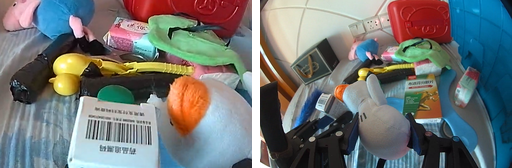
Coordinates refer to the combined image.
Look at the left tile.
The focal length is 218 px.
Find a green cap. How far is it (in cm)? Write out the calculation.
Location: (116, 94)
Edges: (98, 91), (133, 95)
Apparent size = √((133 - 98)² + (95 - 91)²) = 35 px
Physical size ≈ 3.9 cm
Distance from the camera = focal length · physical size / apparent size = 218 · 3.9 / 35 = 24.3 cm
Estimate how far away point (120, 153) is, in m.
0.071
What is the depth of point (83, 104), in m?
0.082
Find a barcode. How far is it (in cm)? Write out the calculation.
Location: (118, 132)
Edges: (86, 129), (151, 135)
Apparent size = √((151 - 86)² + (135 - 129)²) = 65 px
Physical size ≈ 2.3 cm
Distance from the camera = focal length · physical size / apparent size = 218 · 2.3 / 65 = 7.7 cm
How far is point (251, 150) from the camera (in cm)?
8.4
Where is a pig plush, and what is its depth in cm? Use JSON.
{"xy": [54, 8], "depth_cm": 32.2}
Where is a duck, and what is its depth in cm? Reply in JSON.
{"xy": [221, 135], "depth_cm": 8.6}
